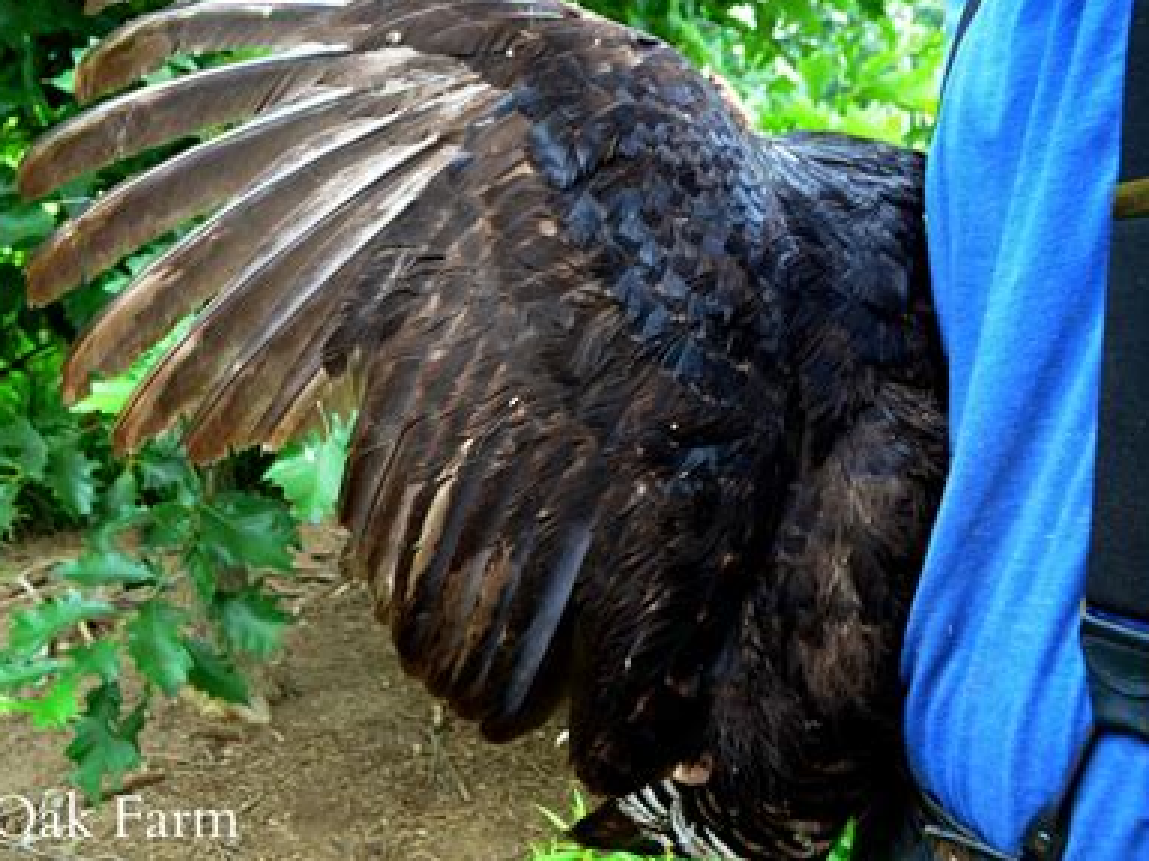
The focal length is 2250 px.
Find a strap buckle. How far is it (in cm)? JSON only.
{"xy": [1126, 674], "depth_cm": 109.3}
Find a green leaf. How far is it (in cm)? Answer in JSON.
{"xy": [106, 739], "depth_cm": 176.1}
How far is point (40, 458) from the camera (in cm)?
172.0
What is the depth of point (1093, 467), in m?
1.105
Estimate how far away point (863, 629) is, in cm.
123.5
